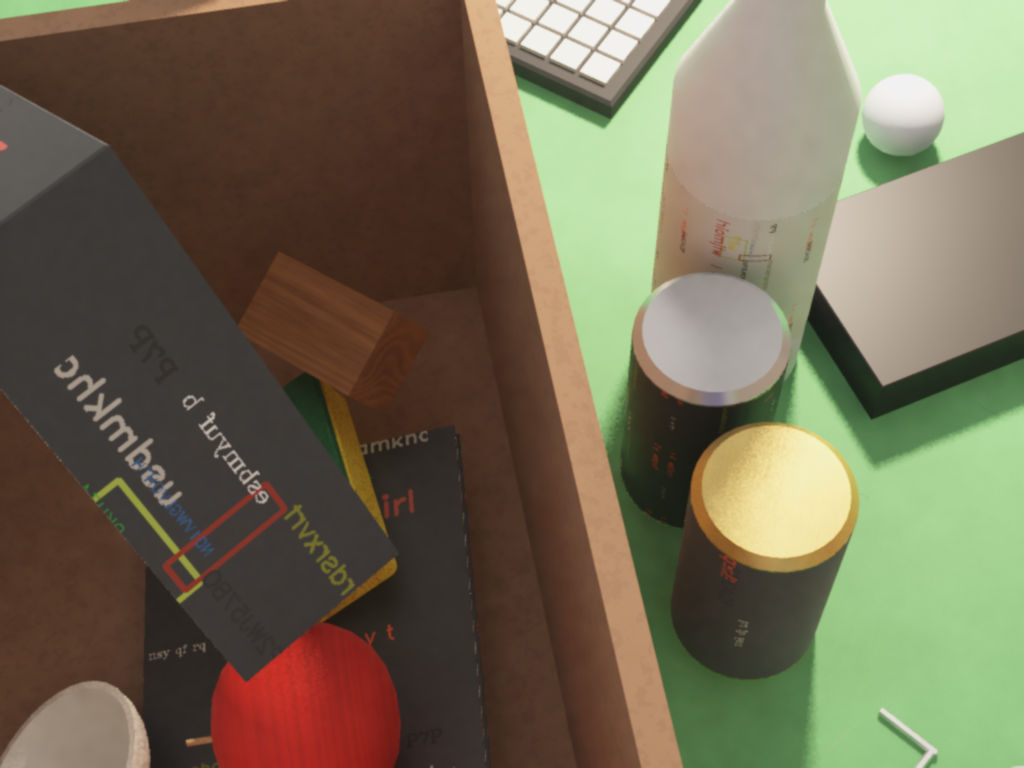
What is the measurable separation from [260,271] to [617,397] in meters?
0.184

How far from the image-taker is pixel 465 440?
31.23 inches

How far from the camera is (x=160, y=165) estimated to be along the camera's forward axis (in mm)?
717

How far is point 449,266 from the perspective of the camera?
0.821m

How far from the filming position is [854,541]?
2.514 ft

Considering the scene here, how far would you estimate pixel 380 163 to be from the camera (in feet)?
2.439

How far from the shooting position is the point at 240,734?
609 millimetres

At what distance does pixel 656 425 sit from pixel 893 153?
0.260m

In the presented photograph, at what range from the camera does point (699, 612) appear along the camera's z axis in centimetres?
69.3

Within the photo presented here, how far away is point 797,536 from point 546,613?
146 millimetres

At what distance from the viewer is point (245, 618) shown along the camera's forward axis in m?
0.511

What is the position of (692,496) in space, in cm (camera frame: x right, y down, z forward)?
(7.1, 4.4, 64.7)

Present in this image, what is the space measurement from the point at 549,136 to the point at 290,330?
236 millimetres

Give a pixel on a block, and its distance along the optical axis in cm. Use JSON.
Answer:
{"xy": [332, 332], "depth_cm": 71.1}

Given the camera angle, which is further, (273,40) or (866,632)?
(866,632)

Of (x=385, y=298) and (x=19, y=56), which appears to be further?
(x=385, y=298)

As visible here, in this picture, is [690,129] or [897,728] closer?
[690,129]

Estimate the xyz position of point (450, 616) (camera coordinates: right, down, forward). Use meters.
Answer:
(-0.026, 0.098, 0.694)
